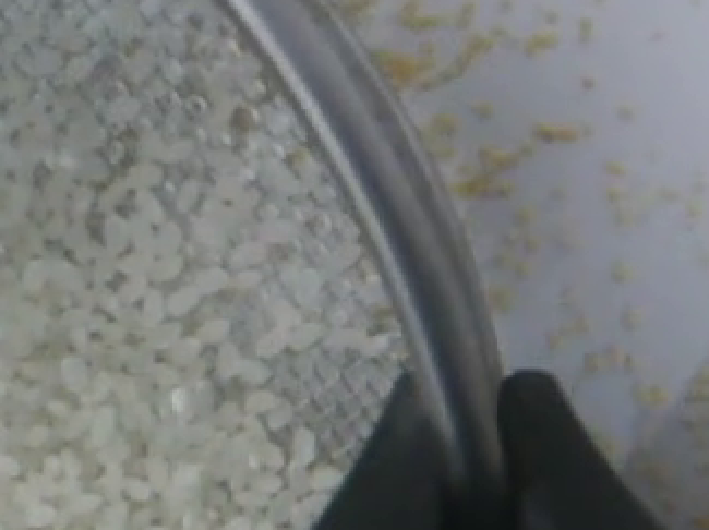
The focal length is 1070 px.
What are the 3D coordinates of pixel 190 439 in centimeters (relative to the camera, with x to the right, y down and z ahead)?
(-2.0, 2.2, 14.0)

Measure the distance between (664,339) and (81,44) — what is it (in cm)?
8.3

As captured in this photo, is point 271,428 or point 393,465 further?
point 271,428

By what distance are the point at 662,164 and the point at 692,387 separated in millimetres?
28

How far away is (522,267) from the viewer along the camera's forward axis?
135 millimetres

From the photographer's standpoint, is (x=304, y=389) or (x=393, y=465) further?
(x=304, y=389)

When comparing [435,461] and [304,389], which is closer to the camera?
[435,461]

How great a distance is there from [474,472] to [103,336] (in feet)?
0.199

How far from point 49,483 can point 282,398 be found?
0.108 feet

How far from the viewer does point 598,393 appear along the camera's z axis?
133 mm

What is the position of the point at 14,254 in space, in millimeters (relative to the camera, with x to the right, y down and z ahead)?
(-44, -2, 145)

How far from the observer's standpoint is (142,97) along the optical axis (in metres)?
0.141

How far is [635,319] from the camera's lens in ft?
0.431

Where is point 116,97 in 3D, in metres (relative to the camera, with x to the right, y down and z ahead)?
(-0.030, -0.022, 0.142)

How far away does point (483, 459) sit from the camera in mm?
98

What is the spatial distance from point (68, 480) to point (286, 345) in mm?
34

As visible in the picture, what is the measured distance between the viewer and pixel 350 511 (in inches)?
3.67

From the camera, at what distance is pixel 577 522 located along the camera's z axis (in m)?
0.083

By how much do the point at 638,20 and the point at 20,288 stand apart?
86 millimetres

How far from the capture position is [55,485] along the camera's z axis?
0.145 meters

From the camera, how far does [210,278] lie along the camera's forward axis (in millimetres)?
139
